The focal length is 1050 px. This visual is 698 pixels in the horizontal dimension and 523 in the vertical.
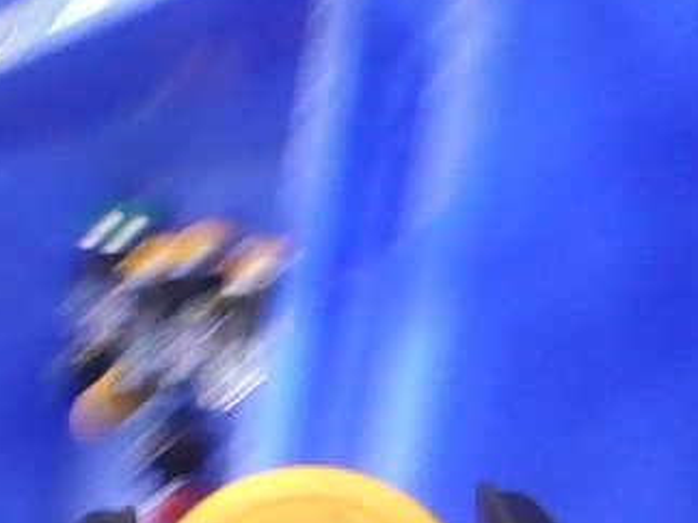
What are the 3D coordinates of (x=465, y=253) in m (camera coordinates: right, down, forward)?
(0.025, -0.002, 0.231)

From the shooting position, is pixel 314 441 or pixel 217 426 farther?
pixel 217 426

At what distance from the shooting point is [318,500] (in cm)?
9.8

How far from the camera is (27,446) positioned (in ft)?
2.122

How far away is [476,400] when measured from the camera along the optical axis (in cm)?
23.5

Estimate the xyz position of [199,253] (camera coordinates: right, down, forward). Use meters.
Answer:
(-0.078, -0.004, 0.553)

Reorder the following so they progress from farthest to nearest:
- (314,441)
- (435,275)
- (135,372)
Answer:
1. (135,372)
2. (314,441)
3. (435,275)

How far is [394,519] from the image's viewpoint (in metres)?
0.097

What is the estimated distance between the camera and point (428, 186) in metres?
0.238

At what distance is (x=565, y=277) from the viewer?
25.3cm

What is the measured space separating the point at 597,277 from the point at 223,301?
28.7 centimetres

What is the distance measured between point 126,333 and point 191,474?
0.111 metres

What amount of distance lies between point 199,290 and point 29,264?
16.7 centimetres

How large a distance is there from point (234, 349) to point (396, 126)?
23.8 centimetres

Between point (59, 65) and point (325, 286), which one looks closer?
point (325, 286)

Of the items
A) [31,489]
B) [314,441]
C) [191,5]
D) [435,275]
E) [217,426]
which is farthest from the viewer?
[31,489]

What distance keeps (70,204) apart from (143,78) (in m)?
0.203

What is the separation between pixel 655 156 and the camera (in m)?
0.277

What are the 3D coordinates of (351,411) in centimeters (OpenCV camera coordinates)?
(0.0, 3.6, 25.0)

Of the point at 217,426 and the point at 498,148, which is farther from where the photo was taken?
the point at 217,426

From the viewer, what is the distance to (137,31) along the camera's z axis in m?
0.420

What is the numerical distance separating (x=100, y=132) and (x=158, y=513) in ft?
0.654

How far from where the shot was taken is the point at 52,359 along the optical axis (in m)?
0.660
